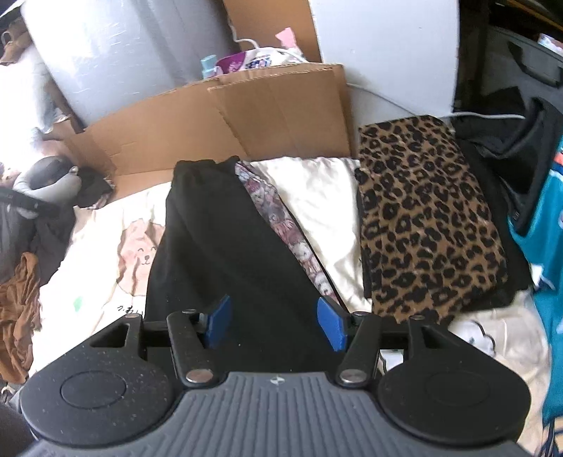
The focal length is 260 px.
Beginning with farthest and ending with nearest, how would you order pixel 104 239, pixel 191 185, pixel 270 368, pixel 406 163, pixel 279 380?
pixel 104 239, pixel 191 185, pixel 406 163, pixel 270 368, pixel 279 380

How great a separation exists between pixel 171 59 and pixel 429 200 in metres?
0.609

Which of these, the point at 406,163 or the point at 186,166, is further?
the point at 186,166

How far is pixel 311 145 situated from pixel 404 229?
0.277 m

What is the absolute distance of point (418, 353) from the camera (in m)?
0.061

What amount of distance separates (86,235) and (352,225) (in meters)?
0.679

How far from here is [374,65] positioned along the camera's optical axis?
0.347 metres

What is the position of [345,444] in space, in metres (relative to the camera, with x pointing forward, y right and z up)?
(0.034, 0.012, -0.036)

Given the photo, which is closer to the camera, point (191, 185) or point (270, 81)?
point (270, 81)

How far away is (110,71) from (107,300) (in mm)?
565

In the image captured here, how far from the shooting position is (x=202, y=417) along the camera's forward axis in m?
0.040

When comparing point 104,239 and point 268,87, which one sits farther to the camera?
point 104,239

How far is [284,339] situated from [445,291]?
0.221 meters

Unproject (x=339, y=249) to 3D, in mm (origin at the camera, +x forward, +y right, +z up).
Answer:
(386, 91, -17)

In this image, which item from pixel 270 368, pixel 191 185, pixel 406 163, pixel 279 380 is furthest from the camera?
pixel 191 185

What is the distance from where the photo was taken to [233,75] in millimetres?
411

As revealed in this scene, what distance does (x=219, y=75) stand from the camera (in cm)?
45.5

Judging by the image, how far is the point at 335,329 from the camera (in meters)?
0.096

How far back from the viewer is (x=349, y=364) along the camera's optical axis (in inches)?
2.38

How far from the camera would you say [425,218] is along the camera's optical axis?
30.8 cm

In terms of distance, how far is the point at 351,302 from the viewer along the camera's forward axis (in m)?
0.342

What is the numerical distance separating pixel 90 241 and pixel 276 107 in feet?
1.877

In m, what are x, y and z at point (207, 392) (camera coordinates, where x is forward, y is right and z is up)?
(0.048, -0.016, -0.033)
